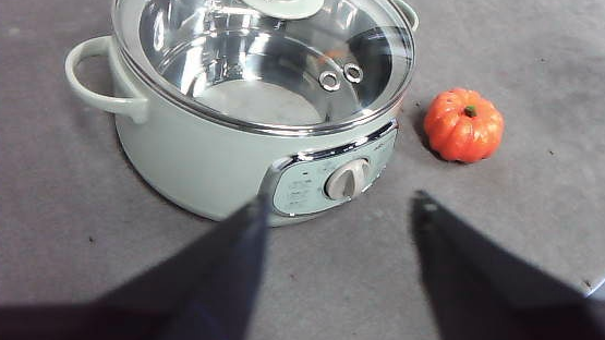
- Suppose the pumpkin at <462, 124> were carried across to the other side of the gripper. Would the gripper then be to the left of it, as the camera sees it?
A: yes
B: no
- B
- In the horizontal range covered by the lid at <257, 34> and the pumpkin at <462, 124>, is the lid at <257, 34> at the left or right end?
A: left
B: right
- A
